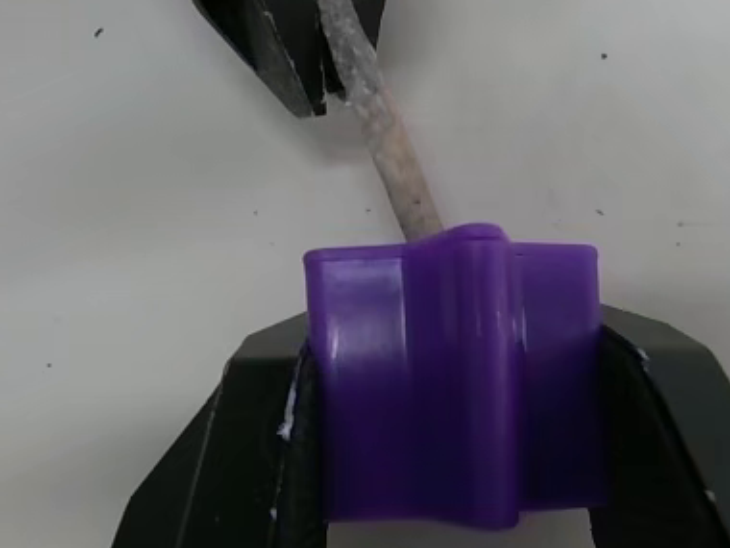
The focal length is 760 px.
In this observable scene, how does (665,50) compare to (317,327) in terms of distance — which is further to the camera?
(665,50)

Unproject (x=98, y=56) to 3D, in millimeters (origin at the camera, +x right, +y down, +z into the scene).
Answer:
(-40, -33, 115)

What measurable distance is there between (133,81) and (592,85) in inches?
2.66

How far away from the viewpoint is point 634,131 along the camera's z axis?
0.344ft

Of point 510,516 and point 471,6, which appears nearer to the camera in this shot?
point 510,516

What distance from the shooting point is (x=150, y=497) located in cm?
6.5

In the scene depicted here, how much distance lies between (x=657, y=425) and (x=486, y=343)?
1.7 cm

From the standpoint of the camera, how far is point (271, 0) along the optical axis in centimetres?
8.4

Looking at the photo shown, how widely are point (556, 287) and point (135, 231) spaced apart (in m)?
0.061

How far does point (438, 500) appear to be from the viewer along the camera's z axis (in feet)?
0.251

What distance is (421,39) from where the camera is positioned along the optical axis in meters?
0.111

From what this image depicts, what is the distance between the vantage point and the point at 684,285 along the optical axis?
9.9 cm

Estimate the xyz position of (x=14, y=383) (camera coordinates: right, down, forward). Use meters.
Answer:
(-0.048, 0.015, 0.104)

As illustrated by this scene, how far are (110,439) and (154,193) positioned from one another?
0.035 m

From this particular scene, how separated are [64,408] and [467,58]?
7.5 cm

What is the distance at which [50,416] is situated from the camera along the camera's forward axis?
0.103 metres

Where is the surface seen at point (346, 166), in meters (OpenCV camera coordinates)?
(-0.003, -0.015, 0.107)

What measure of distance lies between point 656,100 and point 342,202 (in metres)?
0.047

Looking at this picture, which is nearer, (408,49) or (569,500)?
(569,500)

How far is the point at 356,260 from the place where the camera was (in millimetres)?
80

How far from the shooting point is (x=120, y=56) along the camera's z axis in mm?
114
